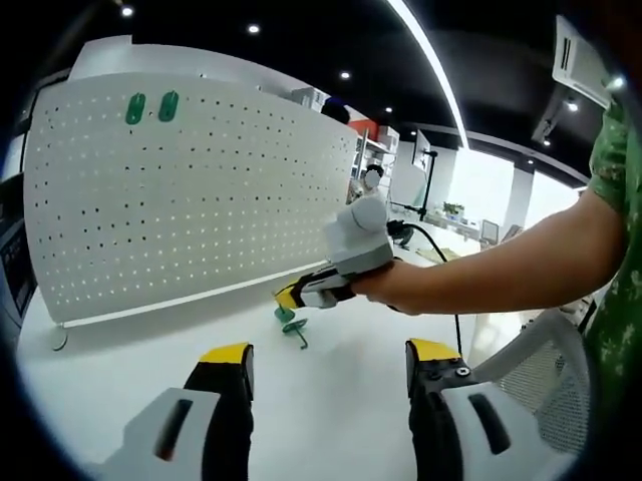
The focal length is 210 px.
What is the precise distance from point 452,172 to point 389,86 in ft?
9.61

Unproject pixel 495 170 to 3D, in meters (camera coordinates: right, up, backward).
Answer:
(4.266, 1.899, -3.865)

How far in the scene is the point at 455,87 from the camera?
218.9cm

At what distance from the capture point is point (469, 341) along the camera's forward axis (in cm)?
32.6

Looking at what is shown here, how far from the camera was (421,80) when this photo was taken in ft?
7.90

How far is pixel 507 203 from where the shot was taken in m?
3.74

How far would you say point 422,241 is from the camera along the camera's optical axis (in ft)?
3.52

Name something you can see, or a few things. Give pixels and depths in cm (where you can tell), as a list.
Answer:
- table [321, 401]: 20.1 cm
- sleeve [617, 150]
- pegboard [191, 190]: 26.6 cm
- mesh chair [548, 367]

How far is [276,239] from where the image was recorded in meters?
0.43

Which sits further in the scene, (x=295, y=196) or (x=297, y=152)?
(x=295, y=196)

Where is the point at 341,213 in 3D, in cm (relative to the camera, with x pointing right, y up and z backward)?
(1.5, 3.1, -20.8)

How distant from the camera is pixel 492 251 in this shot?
16.8 cm

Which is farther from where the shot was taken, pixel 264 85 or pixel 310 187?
pixel 264 85

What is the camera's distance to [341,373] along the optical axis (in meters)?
0.25

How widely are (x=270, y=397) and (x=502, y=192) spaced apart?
589.6cm

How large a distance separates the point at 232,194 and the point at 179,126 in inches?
5.88

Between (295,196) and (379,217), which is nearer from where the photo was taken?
(379,217)

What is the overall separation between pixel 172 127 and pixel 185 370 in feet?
1.06
